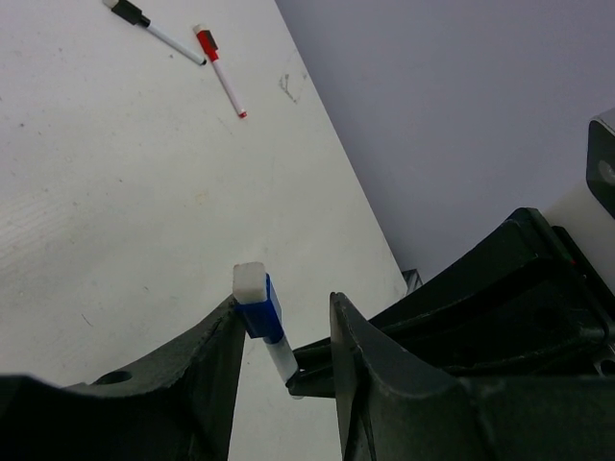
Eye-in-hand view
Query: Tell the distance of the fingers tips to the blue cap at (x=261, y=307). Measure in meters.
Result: 0.029 m
